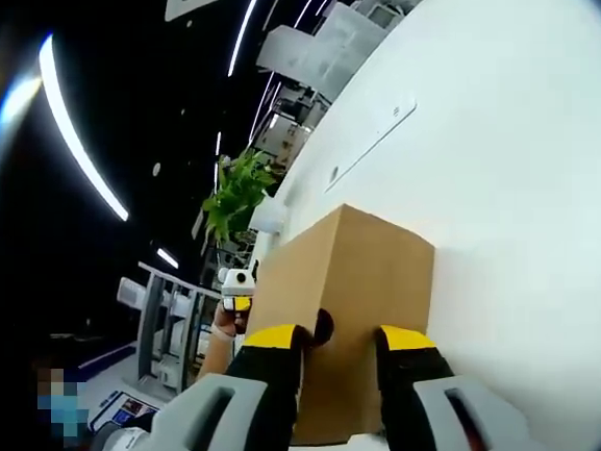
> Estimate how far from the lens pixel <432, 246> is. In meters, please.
0.146 meters
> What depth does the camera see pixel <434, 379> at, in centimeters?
5.2 centimeters
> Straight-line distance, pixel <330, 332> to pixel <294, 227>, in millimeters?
562 millimeters
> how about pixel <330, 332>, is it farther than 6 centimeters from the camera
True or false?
true
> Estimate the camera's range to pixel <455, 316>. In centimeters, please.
11.2 centimeters
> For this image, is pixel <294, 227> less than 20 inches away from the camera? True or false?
false
